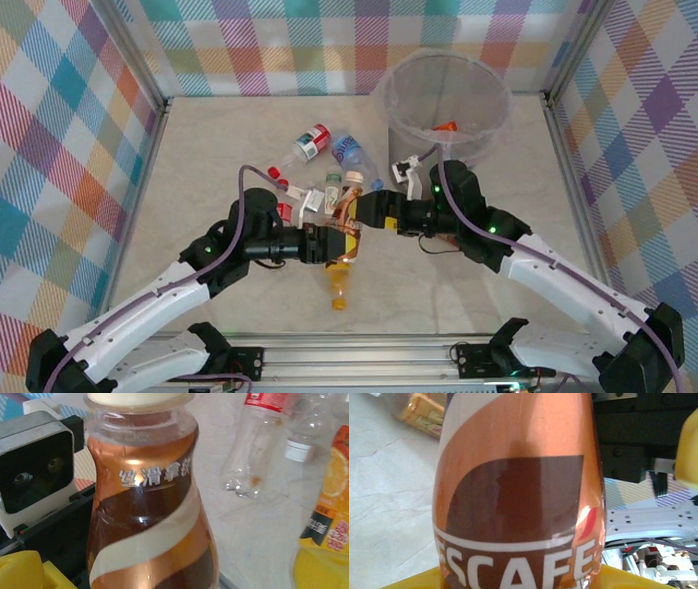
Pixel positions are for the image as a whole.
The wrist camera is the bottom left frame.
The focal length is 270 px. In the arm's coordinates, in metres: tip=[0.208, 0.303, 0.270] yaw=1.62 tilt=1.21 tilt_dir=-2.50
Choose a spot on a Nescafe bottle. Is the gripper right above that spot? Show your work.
Nescafe bottle: at (149, 523)
Spot straight below the gripper: (167, 563)
Offset right in the image ≈ 0.006 m, after correcting for the viewing angle (in raw pixels, the point is left of the landing spot)
Offset up in the image ≈ 0.013 m
Image right, in the arm's axes = (cos(yaw), sin(yaw)) = (cos(1.62), sin(1.62)) = (-0.049, 0.999)
Image up, in the arm's axes = (-sin(yaw), cos(yaw)) = (-0.999, -0.049)
Move = offset right × image right + offset up × image up = 0.006 × (-0.049, 0.999) + 0.013 × (-0.999, -0.049) = (-0.013, 0.005) m
Target = tip + move = (0.208, 0.303) + (-0.013, 0.005) = (0.195, 0.308) m
Length of the move = √((-0.013)² + 0.005²) = 0.014 m
Lined up (within 0.02 m)? 0.014 < 0.02, so yes
